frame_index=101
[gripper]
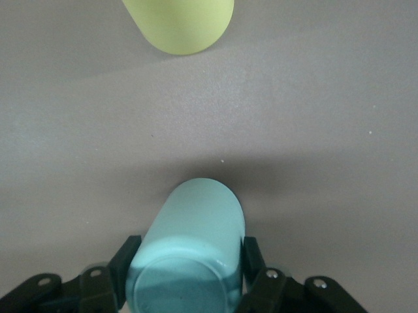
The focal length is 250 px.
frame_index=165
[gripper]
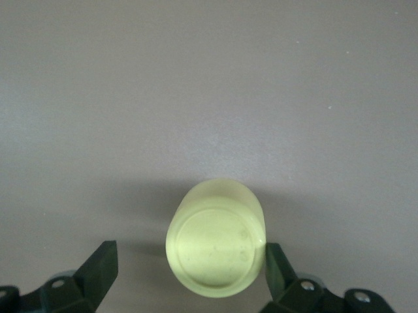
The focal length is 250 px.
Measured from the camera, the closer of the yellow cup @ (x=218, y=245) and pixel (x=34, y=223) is the yellow cup @ (x=218, y=245).
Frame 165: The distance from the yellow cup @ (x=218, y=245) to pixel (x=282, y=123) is 13 cm.
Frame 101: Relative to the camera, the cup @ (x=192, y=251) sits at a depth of 12 cm.
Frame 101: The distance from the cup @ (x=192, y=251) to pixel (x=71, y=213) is 15 cm.
